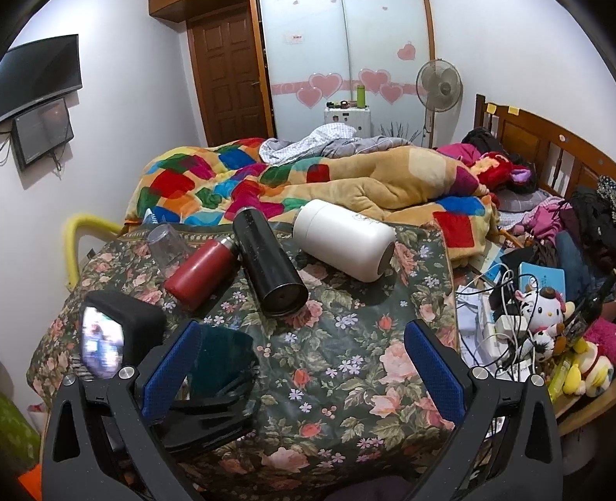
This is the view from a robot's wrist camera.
(1) Between the spot at pixel (131, 122) and the spot at pixel (278, 378), which is at greater depth?
[a] the spot at pixel (131, 122)
[b] the spot at pixel (278, 378)
Solution: [a]
(2) From the camera, how far is the spot at pixel (134, 122)?
[a] 272.9 cm
[b] 389.0 cm
[c] 134.3 cm
[d] 191.4 cm
Solution: [c]
(3) Find the distance between the spot at pixel (493, 146) and the camera.
[a] 86.2 cm
[b] 150.0 cm
[c] 49.5 cm
Solution: [a]
(4) From the viewpoint of this shot, is the spot at pixel (384, 423) under 30 cm away?
[a] No
[b] Yes
Solution: [b]
(5) Calculate the distance from the spot at pixel (420, 108) to the spot at pixel (278, 378).
[a] 234.8 cm
[b] 25.6 cm
[c] 112.2 cm
[d] 53.6 cm
Solution: [a]
(6) Depth order question: does the spot at pixel (420, 108) come after the spot at pixel (300, 149) going away from the camera?
[a] No
[b] Yes
Solution: [b]
(7) Distance between the spot at pixel (384, 423) and the spot at pixel (131, 122) please
[a] 127.7 cm
[b] 74.2 cm
[c] 43.1 cm
[d] 219.8 cm
Solution: [d]
(8) The spot at pixel (134, 122) from the spot at pixel (493, 146), distance?
[a] 418.3 cm
[b] 721.2 cm
[c] 242.7 cm
Solution: [c]
